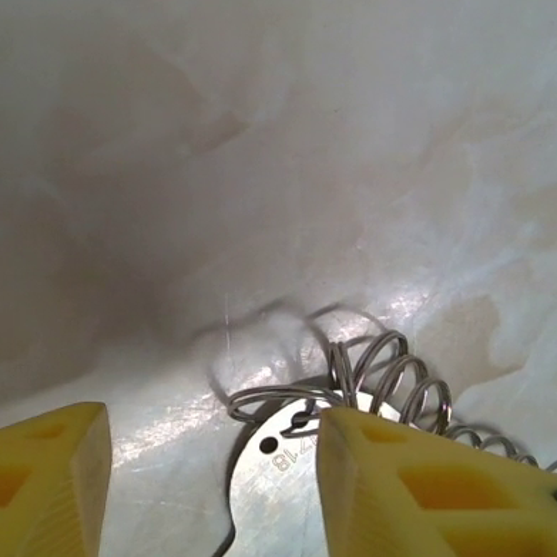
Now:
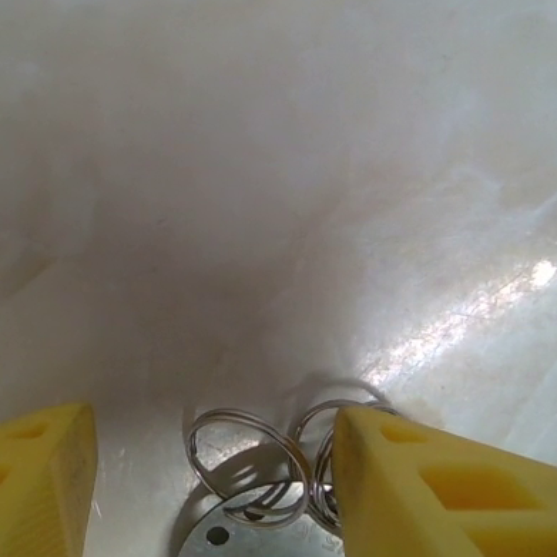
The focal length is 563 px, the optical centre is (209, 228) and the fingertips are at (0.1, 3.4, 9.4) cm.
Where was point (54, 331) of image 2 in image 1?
[235, 191]
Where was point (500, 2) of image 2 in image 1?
out of view
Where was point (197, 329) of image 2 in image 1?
[346, 210]
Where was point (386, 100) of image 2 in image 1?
[510, 48]
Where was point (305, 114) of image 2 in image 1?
[455, 46]
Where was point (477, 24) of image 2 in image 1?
out of view
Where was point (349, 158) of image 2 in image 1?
[477, 89]
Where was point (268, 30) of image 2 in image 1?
out of view
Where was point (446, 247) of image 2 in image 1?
[526, 174]
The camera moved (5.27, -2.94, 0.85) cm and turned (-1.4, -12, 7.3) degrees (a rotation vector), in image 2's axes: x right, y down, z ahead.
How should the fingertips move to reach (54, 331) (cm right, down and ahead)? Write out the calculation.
Match in image 1: (235, 191)
Lens distortion: small
Without the rotation = (235, 191) rotated by (1.4, 12, -7.3) degrees = (350, 165)
Disparity in x = 350 - 54 = 296 px
Pixels from centre = 350 - 209 = 141 px
Depth = (focal length * move right - pixels from centre * move ahead) / disparity = (563 * 5.27 - 141 * 0.85) / 296 = (2967.01 - 119.85) / 296 = 2847.16 / 296 = 9.6 cm
Right of the camera = (x - centre x) * depth / focal length = (54 - 209) * 9.6 / 563 = -2.6 cm
Down from the camera = (y - centre y) * depth / focal length = (331 - 228) * 9.6 / 563 = 1.8 cm
Offset = (right, down, depth) - fingertips = (-2.6, 1.8, 9.6) - (0.1, 3.4, 9.4) = (-2.7, -1.6, 0.2) cm
Would the fingertips close on that exact spot? maybe
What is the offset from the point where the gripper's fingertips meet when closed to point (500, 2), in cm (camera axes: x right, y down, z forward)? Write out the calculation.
Match in image 1: out of view, so can't triangulate
Estimated depth ~ 9.4 cm
Right of the camera = (x - centre x) * depth / focal length = (500 - 209) * 9.4 / 563 = 4.9 cm
Down from the camera = (y - centre y) * depth / focal length = (2 - 228) * 9.4 / 563 = -3.8 cm
Offset = (right, down, depth) - fingertips = (4.9, -3.8, 9.4) - (0.1, 3.4, 9.4) = (4.8, -7.2, 0.0) cm
Would the fingertips close on that exact spot? no
